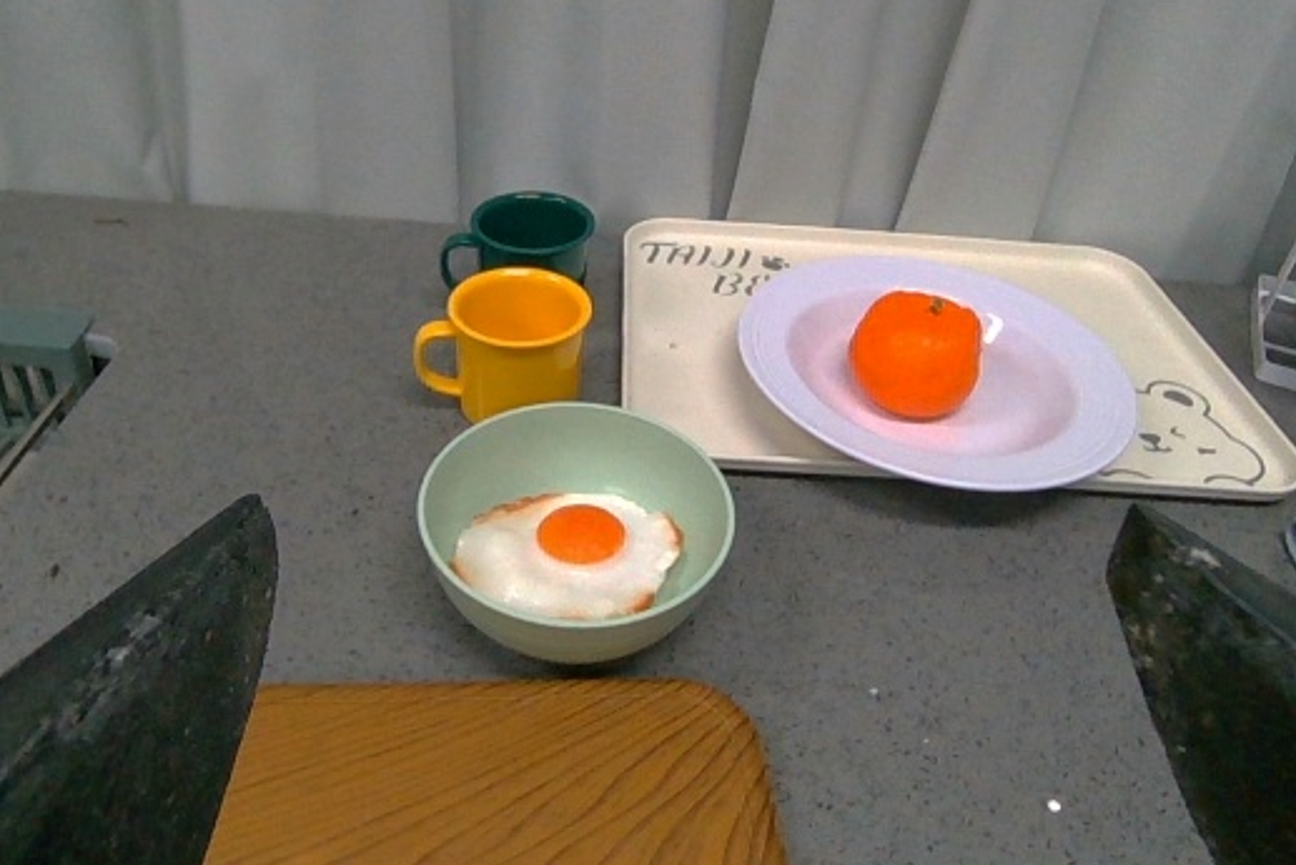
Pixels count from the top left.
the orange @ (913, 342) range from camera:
55 centimeters
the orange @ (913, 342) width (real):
7 centimeters
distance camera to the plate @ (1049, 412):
58 centimeters
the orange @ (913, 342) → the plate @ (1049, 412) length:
11 centimeters
